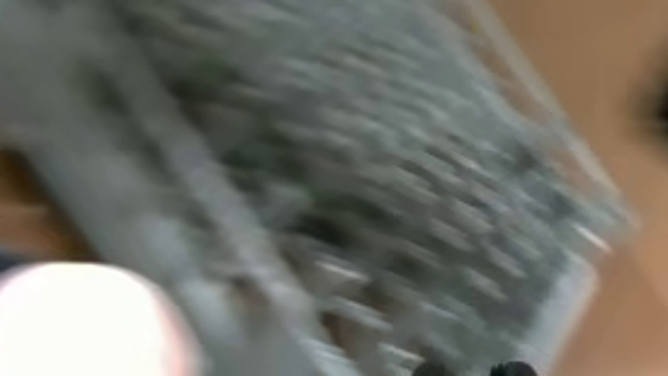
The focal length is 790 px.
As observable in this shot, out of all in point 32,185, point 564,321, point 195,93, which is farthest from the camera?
point 564,321

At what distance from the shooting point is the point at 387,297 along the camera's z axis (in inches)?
22.37

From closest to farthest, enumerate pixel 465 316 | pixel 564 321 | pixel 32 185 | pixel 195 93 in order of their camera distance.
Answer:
1. pixel 32 185
2. pixel 195 93
3. pixel 465 316
4. pixel 564 321

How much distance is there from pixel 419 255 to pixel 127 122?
0.895 feet

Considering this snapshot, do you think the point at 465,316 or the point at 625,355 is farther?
the point at 625,355

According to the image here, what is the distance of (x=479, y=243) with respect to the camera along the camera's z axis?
67.3 cm

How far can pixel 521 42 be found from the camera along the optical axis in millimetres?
987

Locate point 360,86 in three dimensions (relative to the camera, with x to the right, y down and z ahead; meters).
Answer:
(0.025, -0.088, 0.685)

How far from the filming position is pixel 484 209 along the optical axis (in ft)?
2.328

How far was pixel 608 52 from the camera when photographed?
93.5 cm

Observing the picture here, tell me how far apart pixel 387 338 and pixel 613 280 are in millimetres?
480

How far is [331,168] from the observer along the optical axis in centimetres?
60.5

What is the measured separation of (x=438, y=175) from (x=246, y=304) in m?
0.320

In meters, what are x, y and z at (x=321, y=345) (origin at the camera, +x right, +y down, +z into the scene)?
(-0.004, 0.074, 0.386)

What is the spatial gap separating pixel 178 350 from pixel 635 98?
756 millimetres

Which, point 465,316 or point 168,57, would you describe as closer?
point 168,57

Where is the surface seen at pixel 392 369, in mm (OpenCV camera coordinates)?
(40, 118, 527)

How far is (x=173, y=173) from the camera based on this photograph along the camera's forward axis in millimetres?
416

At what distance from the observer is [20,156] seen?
0.453 m

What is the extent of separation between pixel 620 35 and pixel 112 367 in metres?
0.784

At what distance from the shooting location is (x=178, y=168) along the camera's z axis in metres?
0.407

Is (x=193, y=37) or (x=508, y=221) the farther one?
(x=508, y=221)

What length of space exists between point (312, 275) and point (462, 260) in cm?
15.9
